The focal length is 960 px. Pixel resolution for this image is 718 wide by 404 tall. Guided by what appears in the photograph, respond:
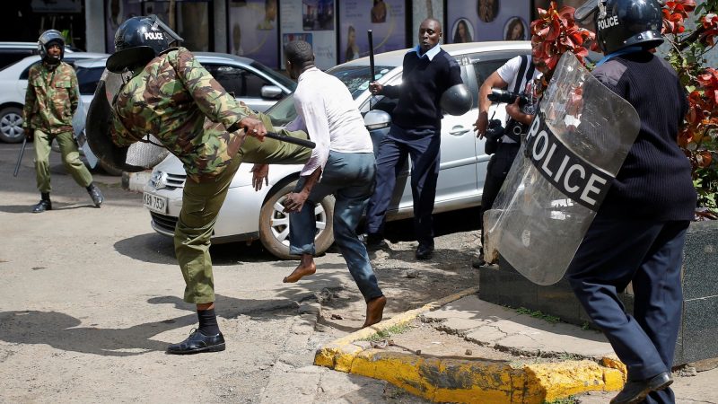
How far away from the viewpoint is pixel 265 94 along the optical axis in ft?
34.8

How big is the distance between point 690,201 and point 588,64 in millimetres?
1939

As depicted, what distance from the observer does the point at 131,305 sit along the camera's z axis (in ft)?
22.3

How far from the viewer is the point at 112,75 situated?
18.8 feet

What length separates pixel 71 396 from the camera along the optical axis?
5.02 m

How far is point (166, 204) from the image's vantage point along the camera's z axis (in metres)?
8.12

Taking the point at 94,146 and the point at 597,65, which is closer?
the point at 597,65

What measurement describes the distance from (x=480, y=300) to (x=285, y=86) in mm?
7834

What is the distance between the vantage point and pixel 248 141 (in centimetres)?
561

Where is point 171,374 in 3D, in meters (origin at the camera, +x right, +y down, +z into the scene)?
(-1.04, 0.96, 5.33)

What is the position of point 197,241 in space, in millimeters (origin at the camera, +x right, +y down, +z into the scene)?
(-952, 229, 5648)

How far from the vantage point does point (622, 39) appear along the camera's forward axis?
394cm

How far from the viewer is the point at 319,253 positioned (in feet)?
27.1

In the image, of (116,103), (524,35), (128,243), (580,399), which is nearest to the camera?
(580,399)

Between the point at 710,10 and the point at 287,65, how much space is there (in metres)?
2.56

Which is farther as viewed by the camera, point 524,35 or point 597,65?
point 524,35

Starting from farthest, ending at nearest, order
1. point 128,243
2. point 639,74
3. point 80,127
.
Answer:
1. point 80,127
2. point 128,243
3. point 639,74

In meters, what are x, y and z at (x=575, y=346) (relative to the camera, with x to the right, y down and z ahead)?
(1.14, 0.76, 5.04)

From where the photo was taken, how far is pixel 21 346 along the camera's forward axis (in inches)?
231

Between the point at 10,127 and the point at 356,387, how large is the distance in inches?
551

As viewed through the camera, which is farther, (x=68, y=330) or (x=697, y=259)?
(x=68, y=330)

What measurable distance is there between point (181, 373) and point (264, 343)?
27.5 inches

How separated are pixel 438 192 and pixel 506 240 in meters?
4.47
